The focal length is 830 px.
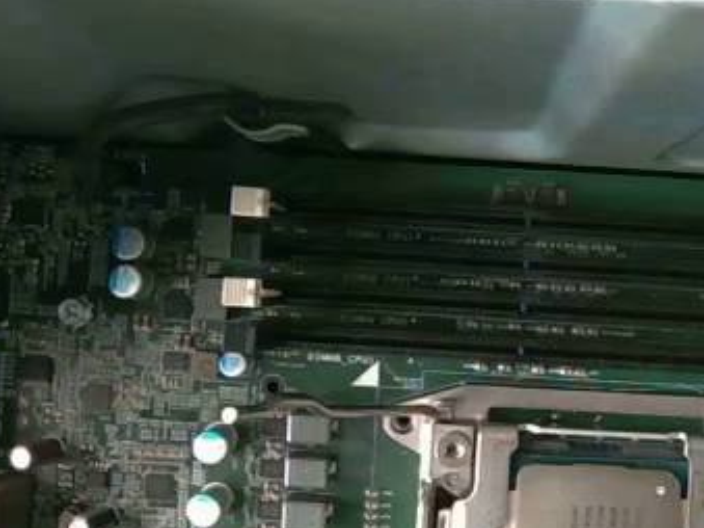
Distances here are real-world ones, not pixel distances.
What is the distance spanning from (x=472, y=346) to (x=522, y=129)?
0.06 metres

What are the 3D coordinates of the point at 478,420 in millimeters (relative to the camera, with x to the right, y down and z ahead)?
(30, 37, 194)

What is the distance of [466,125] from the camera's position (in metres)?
0.18

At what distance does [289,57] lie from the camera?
14.2cm

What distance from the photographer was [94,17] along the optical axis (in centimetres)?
12.6

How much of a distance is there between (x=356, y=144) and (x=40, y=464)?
10.7 cm

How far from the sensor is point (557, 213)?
0.640 feet

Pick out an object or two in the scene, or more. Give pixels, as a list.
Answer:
- thin wire lever [329, 412]

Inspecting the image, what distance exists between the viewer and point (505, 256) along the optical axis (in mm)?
196

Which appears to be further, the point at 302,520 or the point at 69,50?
the point at 302,520

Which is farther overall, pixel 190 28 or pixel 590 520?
pixel 590 520

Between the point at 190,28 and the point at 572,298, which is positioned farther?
the point at 572,298

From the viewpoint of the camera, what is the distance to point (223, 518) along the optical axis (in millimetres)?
206

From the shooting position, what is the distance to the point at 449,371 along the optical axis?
19.9cm

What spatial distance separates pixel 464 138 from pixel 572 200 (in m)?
0.03

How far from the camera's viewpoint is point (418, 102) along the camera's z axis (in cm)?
16.7

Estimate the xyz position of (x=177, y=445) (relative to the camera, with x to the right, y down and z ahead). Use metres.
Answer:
(-0.042, 0.044, 0.208)

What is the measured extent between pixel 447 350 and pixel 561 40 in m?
0.10
